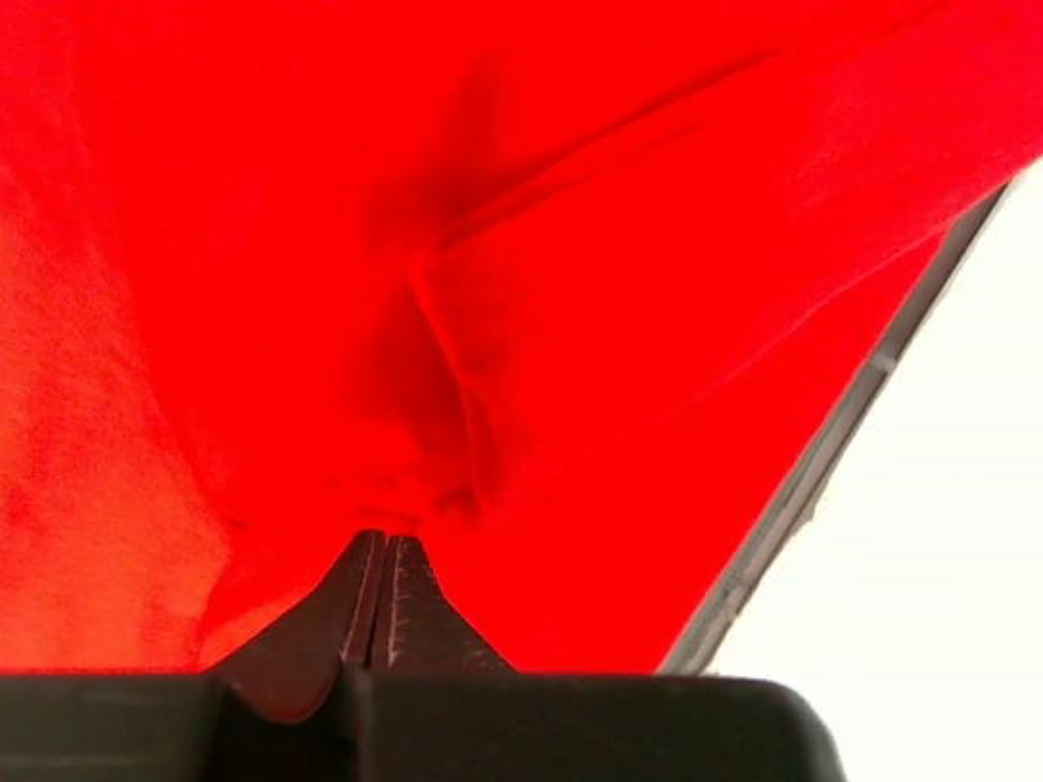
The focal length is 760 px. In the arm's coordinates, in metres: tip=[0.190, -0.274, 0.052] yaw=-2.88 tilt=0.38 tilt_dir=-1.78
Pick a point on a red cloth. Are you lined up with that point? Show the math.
Red cloth: pixel (202, 292)
Where the gripper would land: (369, 470)
Error right in the image ≈ -0.032 m
Error up in the image ≈ 0.045 m
Image right, in the arm's axes = (cos(yaw), sin(yaw)) = (cos(-2.88), sin(-2.88)) = (-0.966, -0.259)
Image up, in the arm's axes = (-sin(yaw), cos(yaw)) = (0.259, -0.966)
Move = error right * image right + error up * image up = -0.032 * (-0.966, -0.259) + 0.045 * (0.259, -0.966) = (0.043, -0.035) m
New position = tip + move = (0.190, -0.274) + (0.043, -0.035) = (0.233, -0.309) m
Distance to move = sqrt(0.043^2 + (-0.035)^2) = 0.055 m
Lined up (within 0.02 m)? 0.055 >= 0.02, so no
